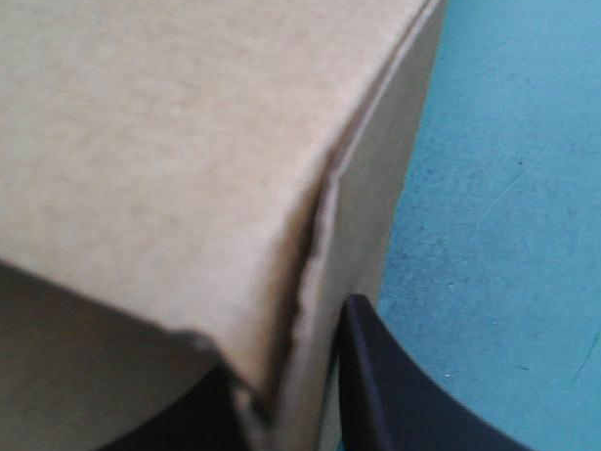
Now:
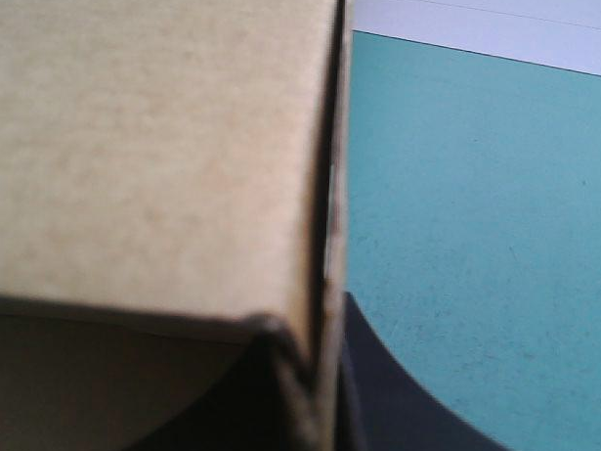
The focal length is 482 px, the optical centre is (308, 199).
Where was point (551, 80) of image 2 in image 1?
out of view
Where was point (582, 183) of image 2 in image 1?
out of view
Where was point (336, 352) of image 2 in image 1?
on the gripper
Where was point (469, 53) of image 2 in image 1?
out of view
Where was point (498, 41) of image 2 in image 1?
out of view
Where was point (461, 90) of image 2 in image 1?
out of view
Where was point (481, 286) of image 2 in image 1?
out of view
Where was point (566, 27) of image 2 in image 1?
out of view
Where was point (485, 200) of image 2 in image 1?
out of view
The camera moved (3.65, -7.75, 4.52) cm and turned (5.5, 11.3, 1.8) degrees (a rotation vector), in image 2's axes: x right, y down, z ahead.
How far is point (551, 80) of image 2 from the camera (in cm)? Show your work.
In image 1: out of view, so can't triangulate
Depth ≈ 42.2 cm
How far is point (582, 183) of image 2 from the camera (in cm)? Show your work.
In image 1: out of view, so can't triangulate
Depth ≈ 34.8 cm
